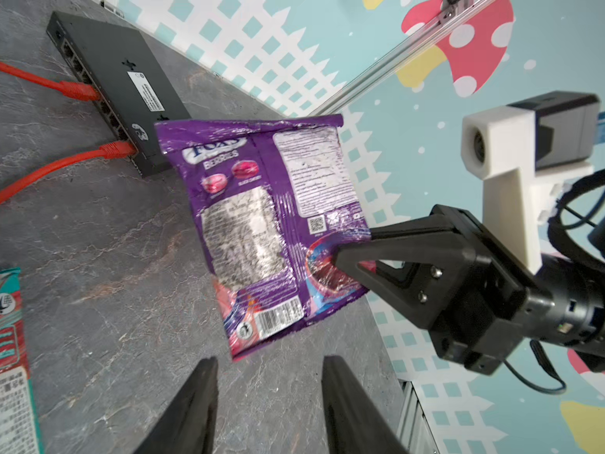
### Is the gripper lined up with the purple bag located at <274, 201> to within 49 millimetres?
yes

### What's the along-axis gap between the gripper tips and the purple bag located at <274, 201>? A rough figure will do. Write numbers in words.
one hundred millimetres

